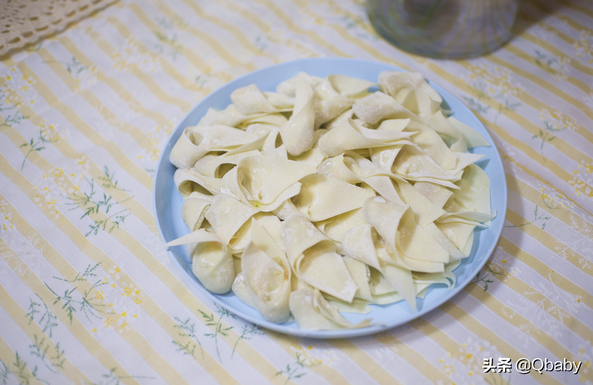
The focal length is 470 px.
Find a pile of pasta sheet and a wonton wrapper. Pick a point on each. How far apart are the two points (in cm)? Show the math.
Pile of pasta sheet: at (331, 197), depth: about 35.9 cm
Wonton wrapper: at (267, 275), depth: about 33.7 cm
Difference in the image plane: about 7.4 cm
Depth difference = 35.9 - 33.7 = 2.2 cm
Straight-line distance = sqrt(difference in the image plane^2 + depth difference^2) = sqrt(7.4^2 + 2.2^2) = 7.7 cm
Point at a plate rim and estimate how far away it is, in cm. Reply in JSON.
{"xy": [332, 332], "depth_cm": 31.4}
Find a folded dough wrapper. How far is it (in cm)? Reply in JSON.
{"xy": [209, 260], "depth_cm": 34.9}
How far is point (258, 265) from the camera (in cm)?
33.7
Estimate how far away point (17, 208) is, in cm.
41.9
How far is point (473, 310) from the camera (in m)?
0.364
